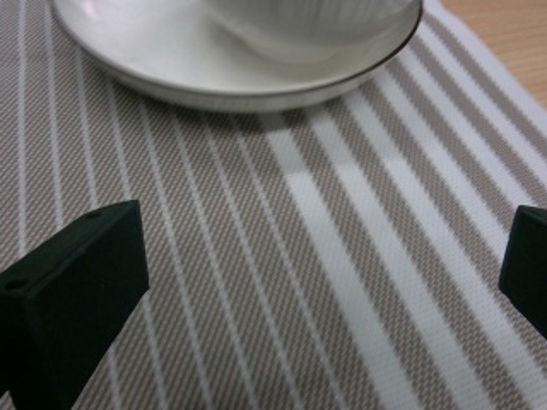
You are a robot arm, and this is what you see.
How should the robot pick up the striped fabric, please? Please clear away anything resting on it first, then pinch it gently by an edge and lift slowly.
How far does the plate located at <183, 69> lie from the point of view of this shot, in centimeters? Number only. 18.6
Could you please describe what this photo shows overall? A white cup or bowl rests on a white saucer with a dark rim, on top of a striped grey-brown and white cloth. Two dark gripper fingers reach in from the left and right edges, and a bit of wood-coloured surface shows in the top right corner.
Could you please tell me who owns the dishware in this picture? I'm sorry, but the photo can't tell me who owns it.
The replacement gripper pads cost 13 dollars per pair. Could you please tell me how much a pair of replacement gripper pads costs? 13 dollars per pair.
